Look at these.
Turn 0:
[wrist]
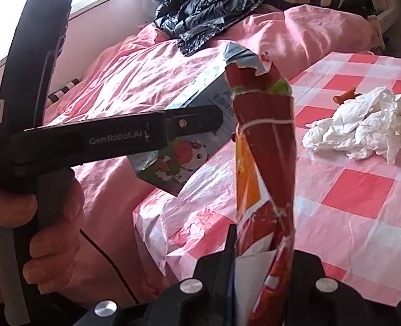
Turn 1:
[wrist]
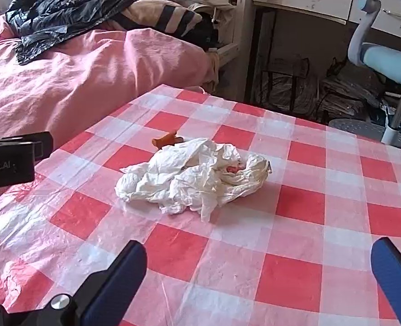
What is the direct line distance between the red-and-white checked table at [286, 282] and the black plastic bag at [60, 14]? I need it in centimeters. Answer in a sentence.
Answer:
The 3D distance between the red-and-white checked table at [286, 282] and the black plastic bag at [60, 14] comes to 94.3 cm.
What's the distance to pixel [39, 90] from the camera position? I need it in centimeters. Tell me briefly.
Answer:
Pixel [39, 90] is at a depth of 41.9 cm.
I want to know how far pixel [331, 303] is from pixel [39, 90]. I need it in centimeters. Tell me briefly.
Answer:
Straight-line distance, pixel [331, 303] to pixel [39, 90]: 51.5 cm.
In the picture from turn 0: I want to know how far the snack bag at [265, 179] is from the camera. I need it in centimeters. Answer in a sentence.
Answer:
The snack bag at [265, 179] is at a depth of 7.2 cm.
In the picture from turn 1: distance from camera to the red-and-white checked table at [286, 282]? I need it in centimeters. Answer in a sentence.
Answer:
Relative to the camera, the red-and-white checked table at [286, 282] sits at a depth of 22.1 cm.
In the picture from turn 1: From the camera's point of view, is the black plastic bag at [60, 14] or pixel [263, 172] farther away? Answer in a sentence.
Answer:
From the camera's viewpoint, the farther of pixel [263, 172] and the black plastic bag at [60, 14] is the black plastic bag at [60, 14].
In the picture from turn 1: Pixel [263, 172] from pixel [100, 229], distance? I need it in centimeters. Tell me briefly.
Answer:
Pixel [263, 172] and pixel [100, 229] sit about 18.6 cm from each other.
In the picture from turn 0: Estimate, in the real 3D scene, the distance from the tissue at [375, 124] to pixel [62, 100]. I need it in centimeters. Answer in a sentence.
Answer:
Taking depth into account, the tissue at [375, 124] and pixel [62, 100] are 133.3 cm apart.
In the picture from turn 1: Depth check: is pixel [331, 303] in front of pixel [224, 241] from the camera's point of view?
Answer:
Yes
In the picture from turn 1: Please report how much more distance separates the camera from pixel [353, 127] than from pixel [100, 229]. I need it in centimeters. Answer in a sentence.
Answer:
Subtracting the depth of pixel [100, 229] from that of pixel [353, 127] gives 71.9 cm.
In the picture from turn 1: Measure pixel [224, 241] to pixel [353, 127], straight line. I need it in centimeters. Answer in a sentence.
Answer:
Pixel [353, 127] lies at a distance from pixel [224, 241] of about 95.9 cm.
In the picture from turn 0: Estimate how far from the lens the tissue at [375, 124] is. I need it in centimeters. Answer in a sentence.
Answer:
From the lens, the tissue at [375, 124] is about 23.9 cm away.
